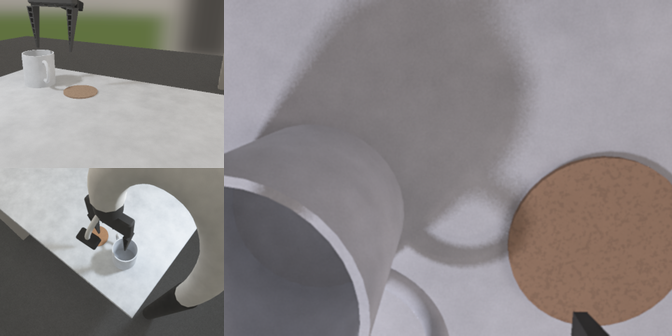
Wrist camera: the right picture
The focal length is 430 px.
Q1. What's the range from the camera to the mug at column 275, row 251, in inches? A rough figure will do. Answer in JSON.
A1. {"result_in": 9}

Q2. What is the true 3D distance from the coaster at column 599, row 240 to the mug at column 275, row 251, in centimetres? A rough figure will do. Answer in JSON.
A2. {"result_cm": 16}

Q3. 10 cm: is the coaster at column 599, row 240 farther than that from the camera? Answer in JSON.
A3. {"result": true}

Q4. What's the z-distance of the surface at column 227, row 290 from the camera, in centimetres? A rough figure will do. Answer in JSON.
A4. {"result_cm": 19}

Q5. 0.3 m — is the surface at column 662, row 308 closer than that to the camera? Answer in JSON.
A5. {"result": true}

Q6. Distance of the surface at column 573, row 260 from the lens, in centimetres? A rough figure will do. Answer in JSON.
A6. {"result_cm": 22}

